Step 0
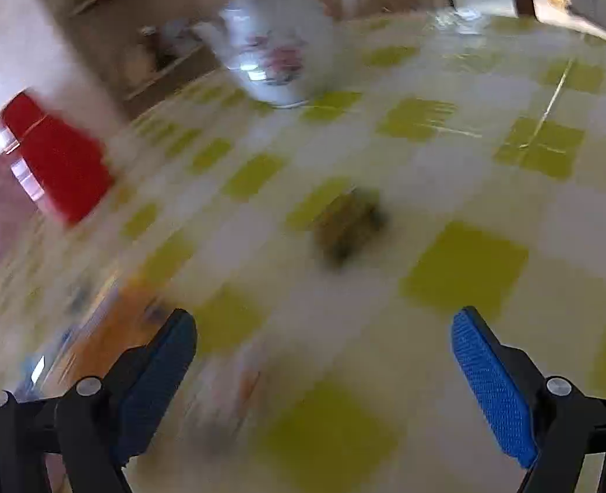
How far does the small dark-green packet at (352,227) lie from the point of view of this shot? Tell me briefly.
21.7 centimeters or so.
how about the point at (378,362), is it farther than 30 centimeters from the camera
No
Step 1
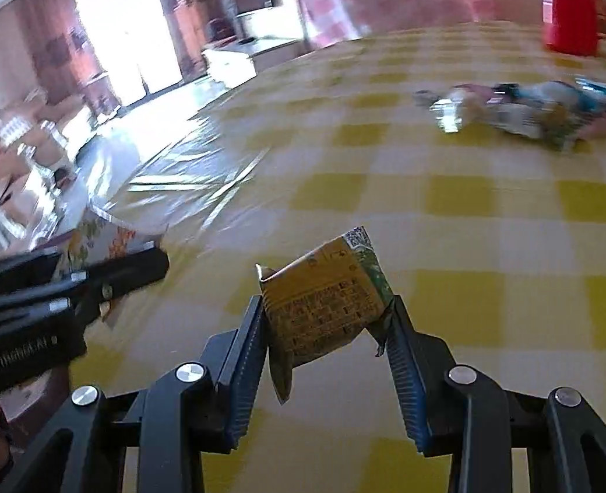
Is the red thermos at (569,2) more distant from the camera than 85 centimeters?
No
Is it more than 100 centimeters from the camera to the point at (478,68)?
No
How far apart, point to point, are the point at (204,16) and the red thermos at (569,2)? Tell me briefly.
526.7 centimeters
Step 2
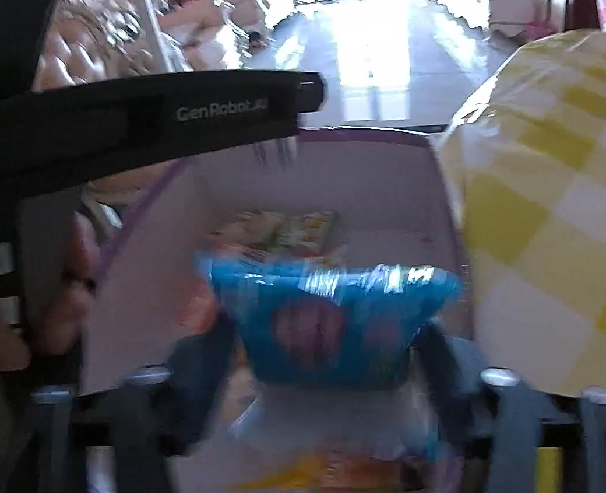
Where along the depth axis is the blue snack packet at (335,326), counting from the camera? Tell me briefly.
Somewhere near 9.2 centimeters.
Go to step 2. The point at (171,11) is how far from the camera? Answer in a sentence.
It's 229.9 centimeters away.
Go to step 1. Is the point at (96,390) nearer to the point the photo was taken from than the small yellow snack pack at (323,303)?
Yes
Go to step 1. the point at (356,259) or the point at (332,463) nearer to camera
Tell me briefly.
Going with the point at (356,259).
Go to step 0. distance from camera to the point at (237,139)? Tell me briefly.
Looks like 40.7 centimeters.
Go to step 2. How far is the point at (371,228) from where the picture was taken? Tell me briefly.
About 37.2 centimeters.
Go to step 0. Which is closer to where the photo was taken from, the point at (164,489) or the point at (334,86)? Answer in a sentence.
The point at (164,489) is closer to the camera.
